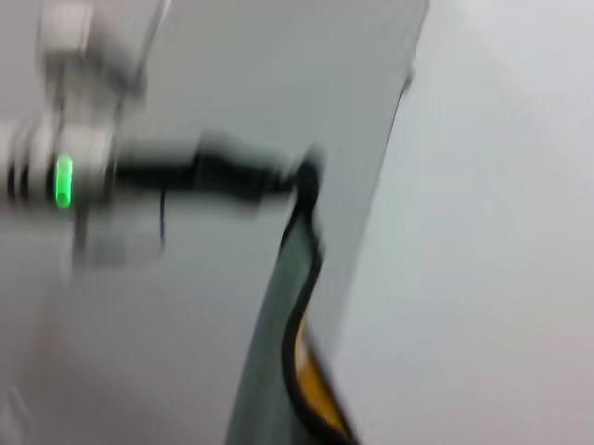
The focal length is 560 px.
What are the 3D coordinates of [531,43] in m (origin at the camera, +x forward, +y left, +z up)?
(0.770, -0.309, 0.246)

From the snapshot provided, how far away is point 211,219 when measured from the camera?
2.498 feet

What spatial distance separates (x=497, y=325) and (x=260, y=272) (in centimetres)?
32.1

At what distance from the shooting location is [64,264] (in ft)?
2.18

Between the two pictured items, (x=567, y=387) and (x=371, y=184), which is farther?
(x=371, y=184)

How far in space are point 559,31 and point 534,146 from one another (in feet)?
0.52

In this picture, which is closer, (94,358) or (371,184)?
(94,358)

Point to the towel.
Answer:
(278, 334)

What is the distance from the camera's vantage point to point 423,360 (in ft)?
2.36

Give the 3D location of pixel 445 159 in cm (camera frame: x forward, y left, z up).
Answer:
(80.5, -20.2, 9.2)

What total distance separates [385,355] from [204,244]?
287mm

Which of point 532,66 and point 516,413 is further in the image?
point 532,66

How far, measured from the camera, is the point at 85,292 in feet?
2.21

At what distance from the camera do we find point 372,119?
89.9 cm

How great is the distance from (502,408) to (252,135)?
1.543ft

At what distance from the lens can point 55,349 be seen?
653 mm

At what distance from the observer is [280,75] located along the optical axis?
2.701 feet

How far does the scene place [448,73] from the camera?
851 mm
